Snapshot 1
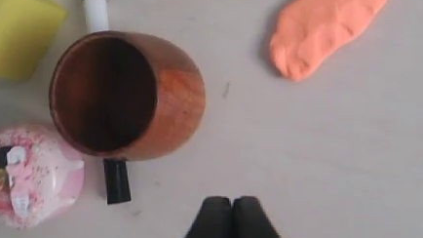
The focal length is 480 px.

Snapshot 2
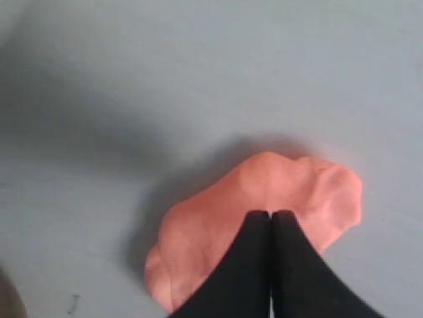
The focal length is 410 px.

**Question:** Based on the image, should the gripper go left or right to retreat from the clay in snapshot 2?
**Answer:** left

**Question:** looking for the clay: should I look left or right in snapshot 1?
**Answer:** right

